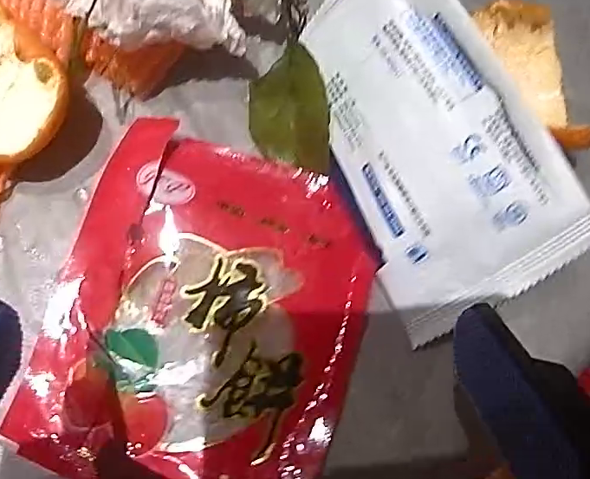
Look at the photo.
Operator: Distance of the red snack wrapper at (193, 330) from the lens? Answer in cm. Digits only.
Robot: 15.5
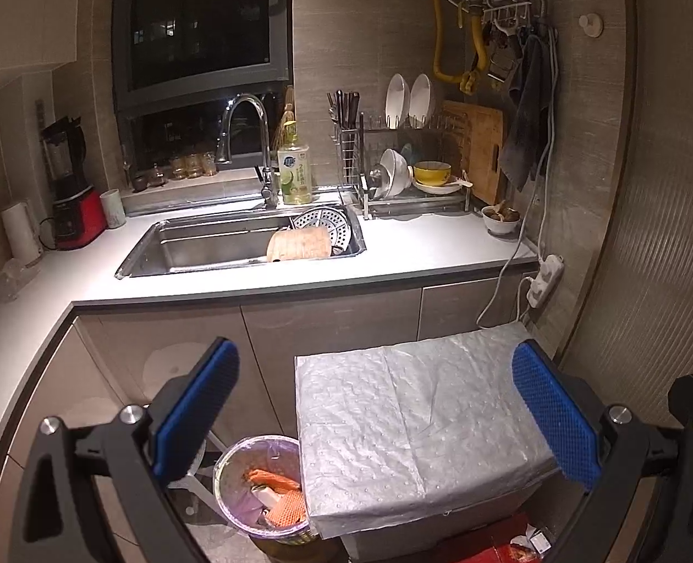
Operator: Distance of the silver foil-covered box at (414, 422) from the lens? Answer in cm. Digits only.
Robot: 61.1
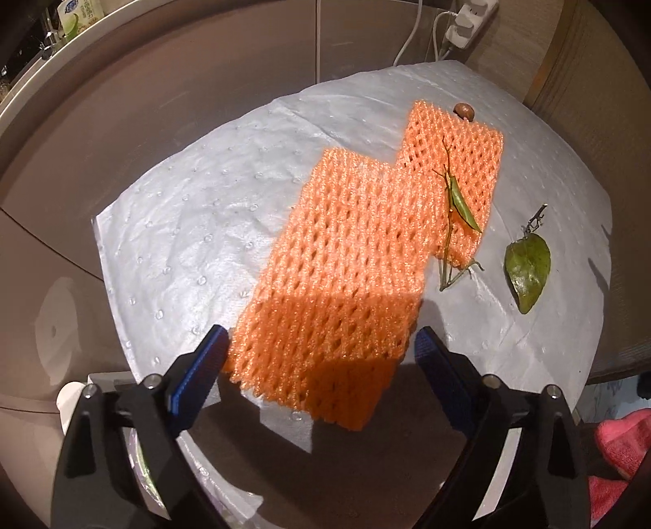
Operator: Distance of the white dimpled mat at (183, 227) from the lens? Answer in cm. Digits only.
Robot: 14.7
